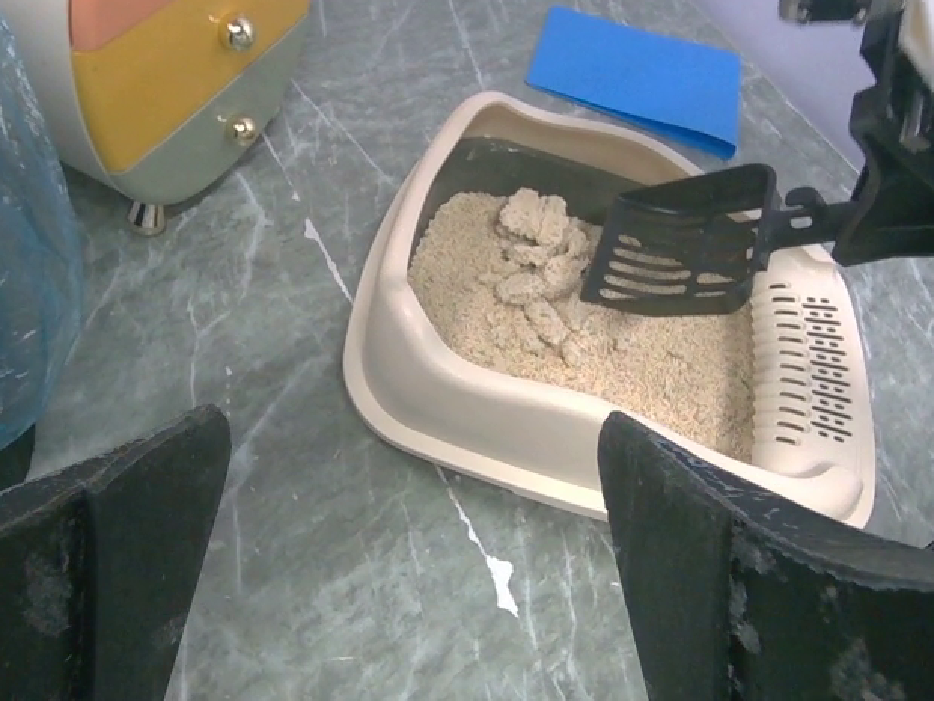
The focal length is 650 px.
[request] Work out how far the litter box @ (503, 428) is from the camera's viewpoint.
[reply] Depth: 37.2 cm.
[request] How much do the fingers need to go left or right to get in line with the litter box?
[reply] About 4.2 cm to the right.
